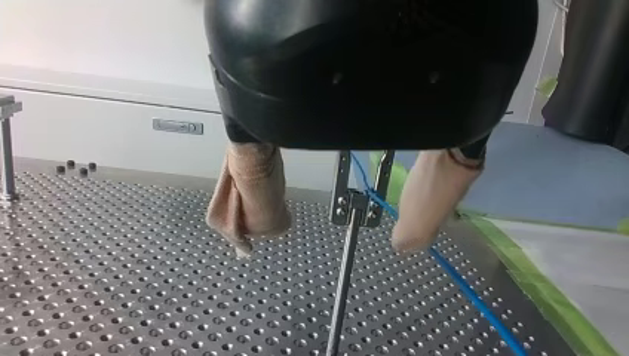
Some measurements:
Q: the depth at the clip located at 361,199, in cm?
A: 26.7 centimetres.
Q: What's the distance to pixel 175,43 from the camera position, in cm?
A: 125.5 centimetres.
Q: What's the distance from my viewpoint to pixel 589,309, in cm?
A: 43.8 centimetres.
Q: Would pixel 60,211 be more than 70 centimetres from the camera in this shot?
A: No.
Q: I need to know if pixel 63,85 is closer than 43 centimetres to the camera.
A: No.
